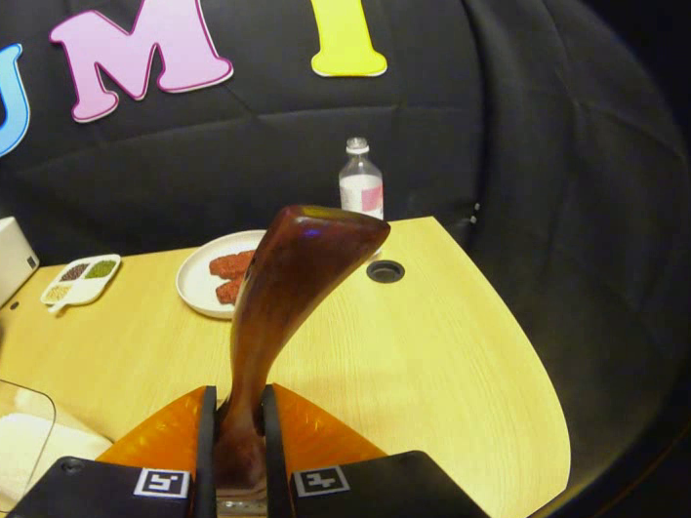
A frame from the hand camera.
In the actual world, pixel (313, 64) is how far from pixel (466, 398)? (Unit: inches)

About 25 inches.

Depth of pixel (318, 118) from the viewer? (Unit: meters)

Its depth is about 0.56 meters.

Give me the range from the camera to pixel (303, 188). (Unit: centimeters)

Looks like 64 centimeters.

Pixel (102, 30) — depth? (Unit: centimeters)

Its depth is about 31 centimeters.

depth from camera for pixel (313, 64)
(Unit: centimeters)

It's about 49 centimeters away.

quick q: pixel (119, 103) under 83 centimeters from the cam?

Yes

